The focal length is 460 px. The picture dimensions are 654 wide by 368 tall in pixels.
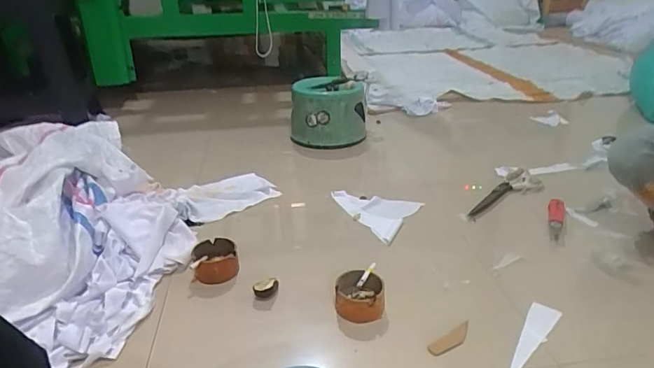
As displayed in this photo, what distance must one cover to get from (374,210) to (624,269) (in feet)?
1.721

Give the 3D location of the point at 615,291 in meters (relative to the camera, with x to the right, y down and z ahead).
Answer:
(0.523, 0.195, 0.839)

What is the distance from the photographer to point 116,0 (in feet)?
6.279

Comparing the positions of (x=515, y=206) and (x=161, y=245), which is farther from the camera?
(x=515, y=206)

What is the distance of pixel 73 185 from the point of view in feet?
3.355

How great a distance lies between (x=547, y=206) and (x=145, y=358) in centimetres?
90.9

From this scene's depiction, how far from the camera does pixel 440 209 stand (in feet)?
3.591

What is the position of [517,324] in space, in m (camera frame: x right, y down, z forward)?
(0.308, 0.228, 0.746)

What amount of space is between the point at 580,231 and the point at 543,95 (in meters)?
1.283

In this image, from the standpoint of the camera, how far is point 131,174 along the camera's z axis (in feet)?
3.661

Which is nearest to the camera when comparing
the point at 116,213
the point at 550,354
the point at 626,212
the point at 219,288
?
the point at 550,354

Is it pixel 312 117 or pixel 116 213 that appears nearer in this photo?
pixel 116 213

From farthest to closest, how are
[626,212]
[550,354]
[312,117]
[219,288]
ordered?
[312,117] → [626,212] → [219,288] → [550,354]

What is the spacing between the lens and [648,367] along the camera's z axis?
675 millimetres

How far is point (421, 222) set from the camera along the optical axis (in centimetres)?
108.4

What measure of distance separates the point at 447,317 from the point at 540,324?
0.147 meters

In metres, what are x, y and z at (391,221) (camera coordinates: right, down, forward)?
(0.152, 0.088, 1.082)

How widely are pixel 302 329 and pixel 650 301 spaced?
0.606 m

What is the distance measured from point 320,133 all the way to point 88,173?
2.315 ft

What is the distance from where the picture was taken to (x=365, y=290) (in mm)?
804

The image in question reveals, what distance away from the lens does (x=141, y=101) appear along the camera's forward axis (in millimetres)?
2104

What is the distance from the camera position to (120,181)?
1060mm

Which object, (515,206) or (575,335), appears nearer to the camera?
(575,335)
